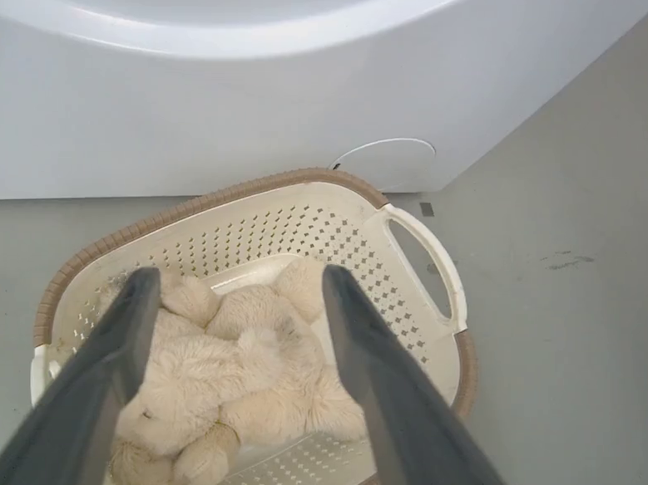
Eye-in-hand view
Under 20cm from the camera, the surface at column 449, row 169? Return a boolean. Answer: False
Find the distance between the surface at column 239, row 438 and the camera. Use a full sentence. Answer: In this image, the depth of the surface at column 239, row 438 is roughly 32.5cm.
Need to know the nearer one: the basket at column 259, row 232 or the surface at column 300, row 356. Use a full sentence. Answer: Weighing the basket at column 259, row 232 against the surface at column 300, row 356 for camera distance, the nearer is the surface at column 300, row 356.
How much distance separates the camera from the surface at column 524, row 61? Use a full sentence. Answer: In this image, the depth of the surface at column 524, row 61 is roughly 33.3cm.
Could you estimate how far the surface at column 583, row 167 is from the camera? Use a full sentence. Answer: Measured from the camera, the surface at column 583, row 167 is 67.7cm away.
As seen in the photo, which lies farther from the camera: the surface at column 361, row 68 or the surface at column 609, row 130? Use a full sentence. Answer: As for the surface at column 361, row 68 and the surface at column 609, row 130, the farther away is the surface at column 609, row 130.
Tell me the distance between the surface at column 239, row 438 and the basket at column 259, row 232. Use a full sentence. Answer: A string stretched from the surface at column 239, row 438 to the basket at column 259, row 232 would measure 18.7cm.
